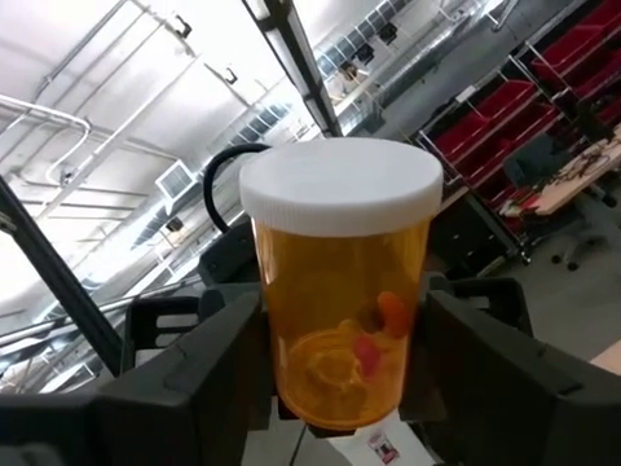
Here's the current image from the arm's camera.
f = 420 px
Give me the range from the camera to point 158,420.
Approximately 4.8 centimetres.
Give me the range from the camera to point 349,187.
Approximately 8.6 centimetres.
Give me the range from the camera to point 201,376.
Approximately 6.2 centimetres.
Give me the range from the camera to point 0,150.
Approximately 265.2 centimetres.
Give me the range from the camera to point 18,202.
Approximately 71.2 centimetres.
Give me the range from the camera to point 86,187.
Approximately 350.2 centimetres.
